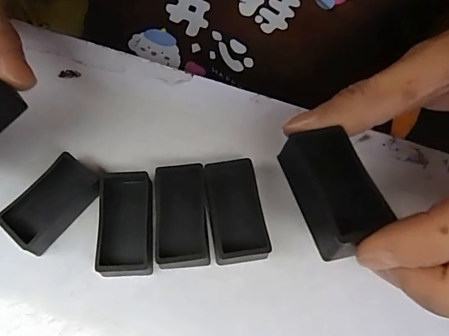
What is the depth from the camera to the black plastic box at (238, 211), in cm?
17.6
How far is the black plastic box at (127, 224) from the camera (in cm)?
17.5
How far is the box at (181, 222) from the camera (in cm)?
17.6
